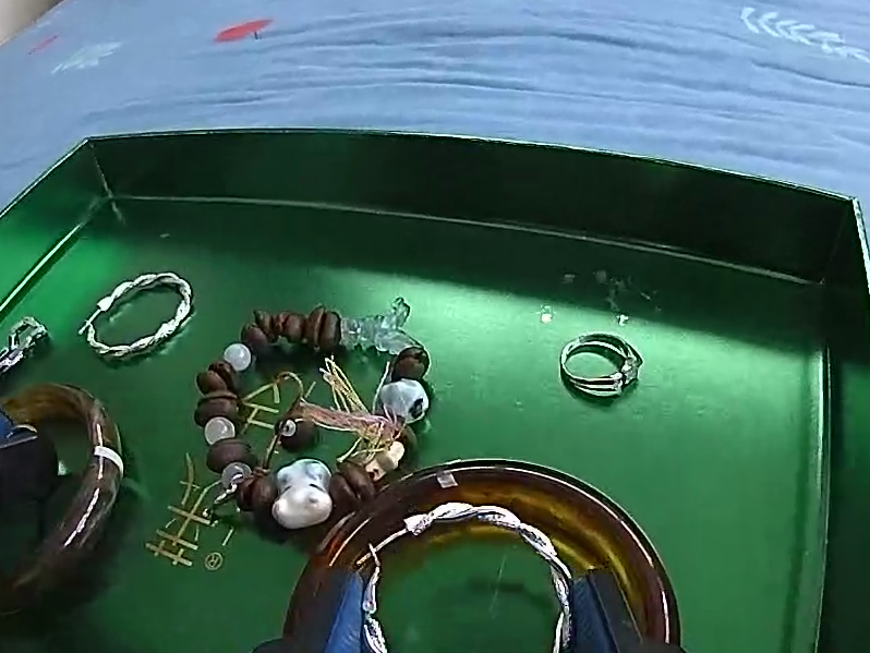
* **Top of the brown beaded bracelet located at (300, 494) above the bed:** 1.7 cm
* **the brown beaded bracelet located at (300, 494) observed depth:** 14.3 cm
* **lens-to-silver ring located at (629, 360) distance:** 17.4 cm
